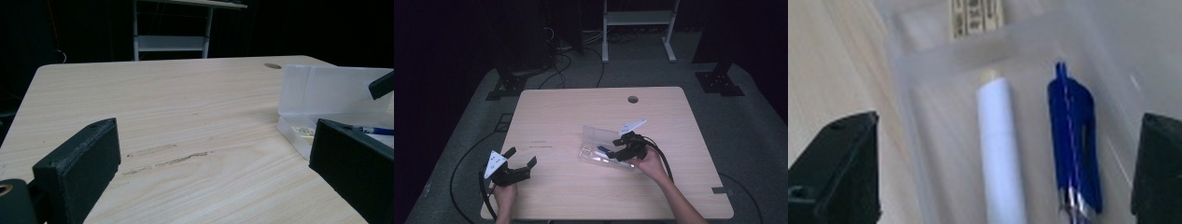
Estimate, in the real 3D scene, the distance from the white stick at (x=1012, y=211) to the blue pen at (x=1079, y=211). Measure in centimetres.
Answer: 2.1cm
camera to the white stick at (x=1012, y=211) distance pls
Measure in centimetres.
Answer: 15.8cm
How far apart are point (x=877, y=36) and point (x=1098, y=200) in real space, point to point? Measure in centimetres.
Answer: 11.9cm
